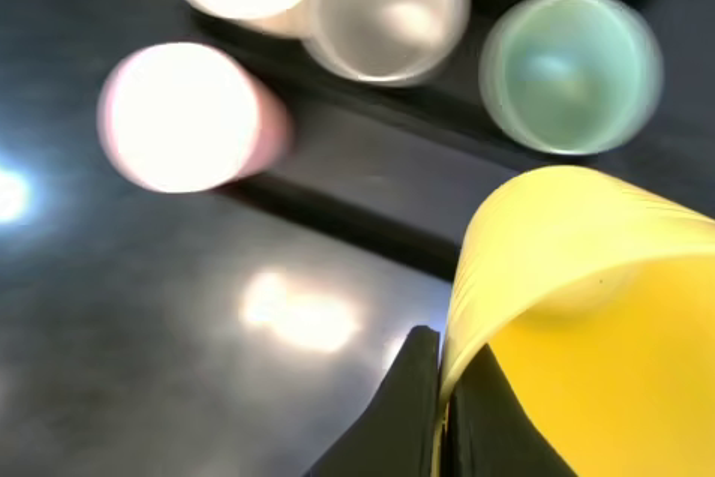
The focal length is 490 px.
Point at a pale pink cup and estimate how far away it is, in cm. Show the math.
Position in the image: (192, 119)
Edge pixels: (166, 43), (214, 187)
Size in the image = √((214 − 166)² + (187 − 43)²) = 152 px
True size ≈ 7.5 cm
Distance = focal length × true size / size in the image = 490 × 7.5 / 152 = 24.2 cm
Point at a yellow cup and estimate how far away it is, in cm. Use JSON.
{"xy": [702, 359], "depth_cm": 11.7}
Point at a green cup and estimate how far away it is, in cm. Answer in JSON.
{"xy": [561, 59], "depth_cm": 26.9}
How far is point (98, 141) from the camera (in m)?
0.339
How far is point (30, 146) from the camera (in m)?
0.342
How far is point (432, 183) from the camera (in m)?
0.325
